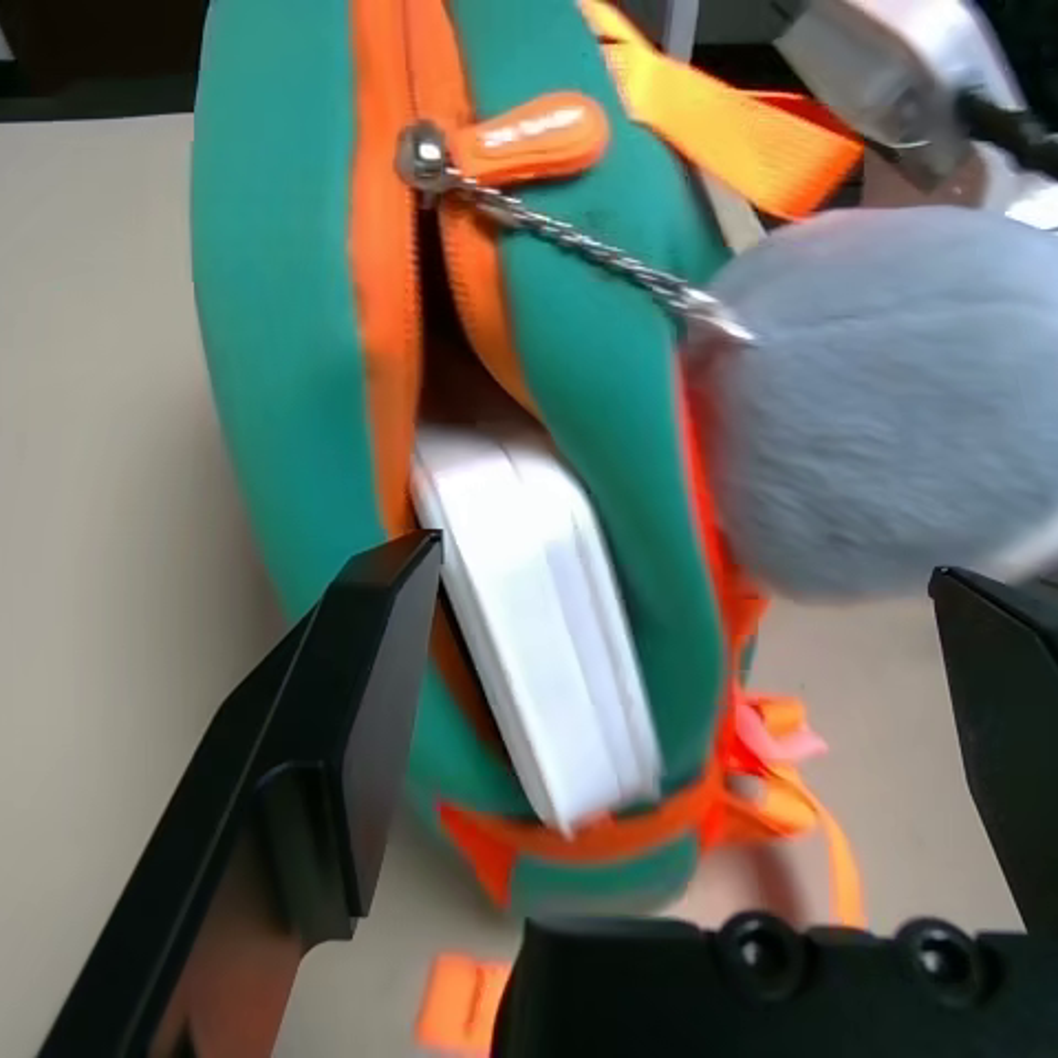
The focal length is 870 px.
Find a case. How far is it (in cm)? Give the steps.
Location: (538, 618)
Opposite edges: (465, 641), (617, 586)
Size in pixels = √((617 - 465)² + (641 - 586)²) = 162 px
Real size ≈ 2.9 cm
Distance from the camera = focal length · real size / size in pixels = 870 · 2.9 / 162 = 15.6 cm
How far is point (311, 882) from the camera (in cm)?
8.3
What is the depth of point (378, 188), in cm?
14.0
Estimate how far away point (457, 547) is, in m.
0.150
